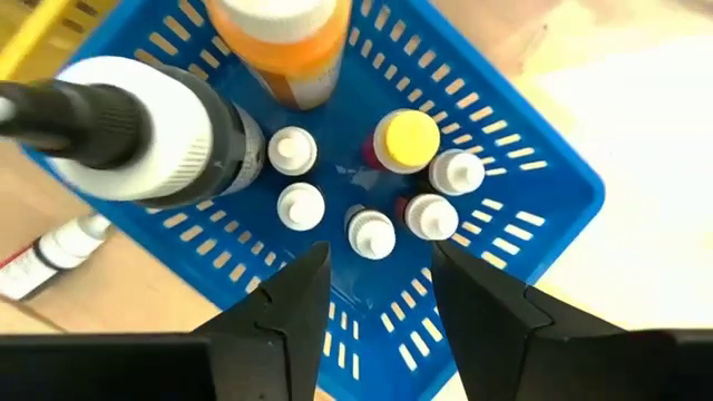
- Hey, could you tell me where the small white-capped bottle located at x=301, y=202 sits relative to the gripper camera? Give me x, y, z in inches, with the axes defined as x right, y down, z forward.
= (-0.7, 0.0, 4.9)
